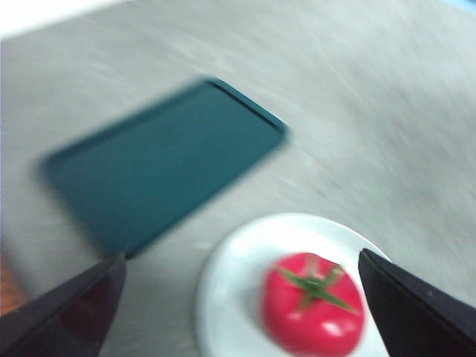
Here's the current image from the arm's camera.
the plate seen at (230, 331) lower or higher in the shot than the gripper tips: lower
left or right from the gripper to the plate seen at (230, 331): left
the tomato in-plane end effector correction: right 5 cm, down 9 cm
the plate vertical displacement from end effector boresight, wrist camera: down 15 cm
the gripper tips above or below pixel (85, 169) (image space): below
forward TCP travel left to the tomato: 9 cm
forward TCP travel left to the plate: 11 cm
